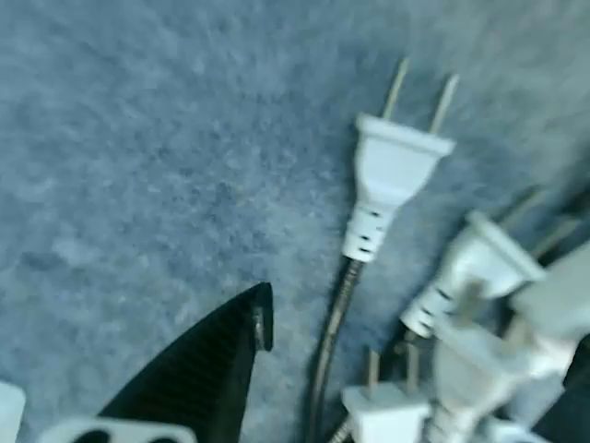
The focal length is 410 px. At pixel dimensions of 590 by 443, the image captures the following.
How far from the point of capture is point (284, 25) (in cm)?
12.4

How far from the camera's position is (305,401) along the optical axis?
15.4cm

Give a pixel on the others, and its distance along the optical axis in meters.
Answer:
[479,268], 0.137 meters

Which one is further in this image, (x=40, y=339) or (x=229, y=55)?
(x=40, y=339)

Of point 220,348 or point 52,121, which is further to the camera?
point 52,121

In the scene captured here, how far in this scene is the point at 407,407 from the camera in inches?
5.79

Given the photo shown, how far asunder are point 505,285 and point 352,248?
0.173ft

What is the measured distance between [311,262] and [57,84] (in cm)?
9.6

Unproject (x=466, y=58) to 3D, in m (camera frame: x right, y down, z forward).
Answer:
(0.049, -0.050, 0.127)

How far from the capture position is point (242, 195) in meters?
0.14

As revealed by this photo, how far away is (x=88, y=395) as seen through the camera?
0.495 feet

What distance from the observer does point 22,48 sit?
12.5 centimetres

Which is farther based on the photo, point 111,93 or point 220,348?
point 111,93

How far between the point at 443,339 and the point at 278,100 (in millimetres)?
97

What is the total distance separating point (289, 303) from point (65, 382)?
8.6 centimetres

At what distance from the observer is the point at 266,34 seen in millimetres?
125

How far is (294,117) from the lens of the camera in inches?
5.13

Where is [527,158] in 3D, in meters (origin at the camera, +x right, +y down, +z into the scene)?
(0.071, -0.020, 0.134)
